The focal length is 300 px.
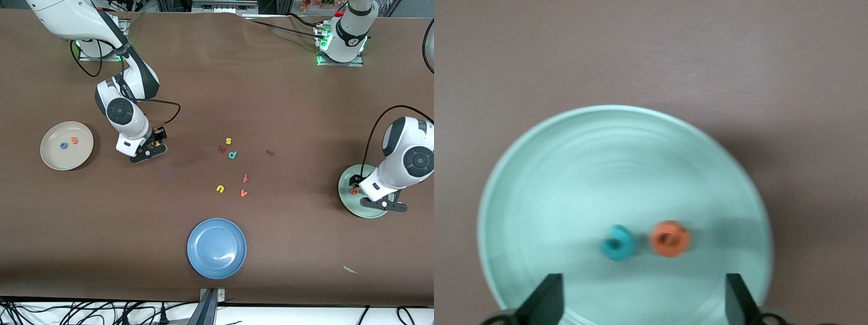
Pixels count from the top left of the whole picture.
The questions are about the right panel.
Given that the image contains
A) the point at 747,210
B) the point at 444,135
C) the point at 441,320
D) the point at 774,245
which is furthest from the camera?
the point at 441,320

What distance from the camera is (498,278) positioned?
0.215 meters

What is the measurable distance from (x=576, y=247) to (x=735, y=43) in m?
0.180

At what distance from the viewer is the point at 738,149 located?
0.199m

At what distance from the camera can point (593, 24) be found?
20.1 cm

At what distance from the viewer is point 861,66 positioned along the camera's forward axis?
0.181 meters

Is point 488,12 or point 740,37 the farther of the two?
point 488,12

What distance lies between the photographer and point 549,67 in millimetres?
210

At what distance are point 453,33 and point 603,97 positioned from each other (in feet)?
0.383

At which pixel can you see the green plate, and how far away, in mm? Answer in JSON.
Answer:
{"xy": [531, 159], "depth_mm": 207}

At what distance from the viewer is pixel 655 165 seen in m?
0.203

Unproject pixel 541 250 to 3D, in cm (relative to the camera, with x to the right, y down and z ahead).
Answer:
(-8.2, 6.6, 22.4)

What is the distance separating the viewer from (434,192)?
0.785 ft

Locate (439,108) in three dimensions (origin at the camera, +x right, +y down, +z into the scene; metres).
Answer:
(-0.157, -0.040, 0.227)

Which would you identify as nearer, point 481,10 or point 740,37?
point 740,37

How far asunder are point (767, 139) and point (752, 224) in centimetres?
5.7

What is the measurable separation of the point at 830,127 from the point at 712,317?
0.153 m

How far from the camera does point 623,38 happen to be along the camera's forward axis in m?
0.200
